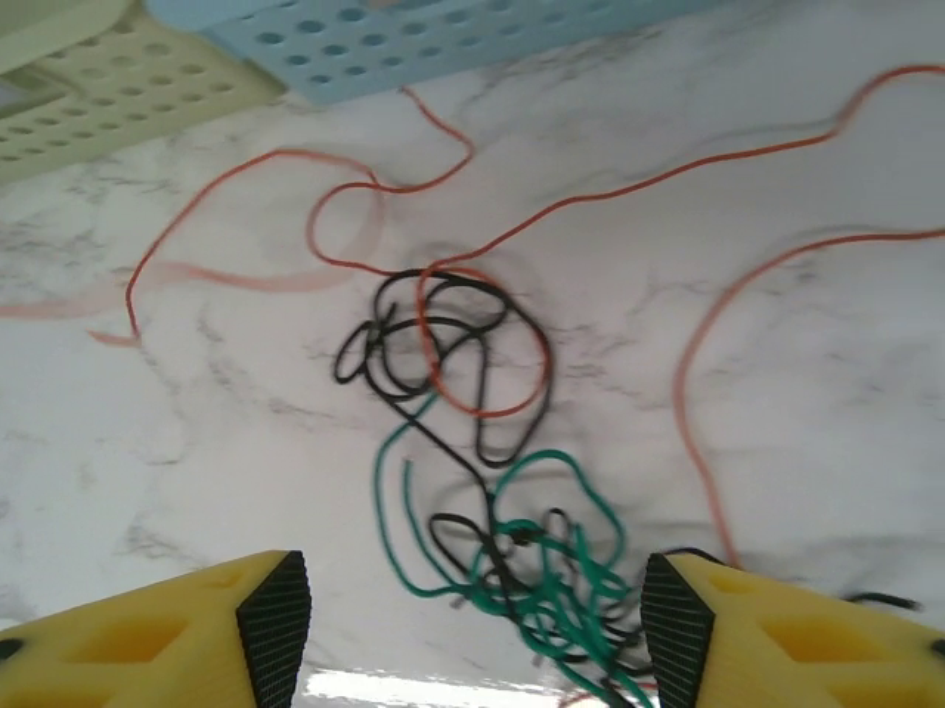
To center the blue basket at <335, 50> on the tool axis, the gripper moves 1.9 inches left and 3.2 inches up.
To center the green basket at <99, 80> on the tool axis, the gripper moves 5.3 inches left and 2.8 inches up.
Along where the gripper points, the separation between its tips and the green basket at <99, 80> is 6.3 inches.
Projected onto the approach axis, the distance from the fingertips to the blue basket at <335, 50> comes to 6.2 inches.
